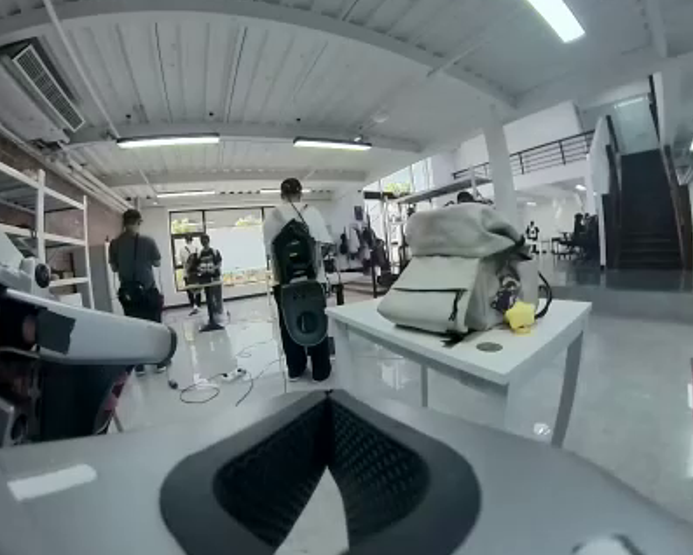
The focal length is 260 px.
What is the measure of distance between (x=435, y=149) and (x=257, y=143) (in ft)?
10.100

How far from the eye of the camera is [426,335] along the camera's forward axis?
66.7 centimetres

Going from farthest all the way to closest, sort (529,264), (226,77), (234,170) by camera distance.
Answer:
(234,170) → (226,77) → (529,264)

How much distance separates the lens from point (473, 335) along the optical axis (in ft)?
2.029

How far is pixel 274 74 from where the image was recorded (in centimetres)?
224.0

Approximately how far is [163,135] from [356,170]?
135.66 inches

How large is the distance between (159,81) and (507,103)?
4199mm

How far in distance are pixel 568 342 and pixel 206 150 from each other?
4.697m

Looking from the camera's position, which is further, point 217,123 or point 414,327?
point 217,123

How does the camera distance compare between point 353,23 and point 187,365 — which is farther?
point 187,365

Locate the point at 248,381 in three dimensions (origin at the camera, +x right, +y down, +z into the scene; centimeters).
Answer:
(-81.1, 88.0, 205.0)

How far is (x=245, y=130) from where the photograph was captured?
10.183ft

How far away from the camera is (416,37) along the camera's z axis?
187.7 centimetres

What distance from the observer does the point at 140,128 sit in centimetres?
249.7

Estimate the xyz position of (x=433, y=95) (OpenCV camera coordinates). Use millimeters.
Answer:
(1157, -2350, 2887)

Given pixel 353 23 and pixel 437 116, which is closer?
pixel 353 23

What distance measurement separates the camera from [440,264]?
692mm

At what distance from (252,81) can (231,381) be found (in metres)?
3.013

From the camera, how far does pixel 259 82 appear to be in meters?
2.339

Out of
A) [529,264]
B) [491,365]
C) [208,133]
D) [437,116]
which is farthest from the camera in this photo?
[437,116]

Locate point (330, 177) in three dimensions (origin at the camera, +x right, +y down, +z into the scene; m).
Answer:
(-0.293, -1.920, 4.790)

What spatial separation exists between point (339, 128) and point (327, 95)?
3.001ft

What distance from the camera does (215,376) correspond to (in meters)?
2.162
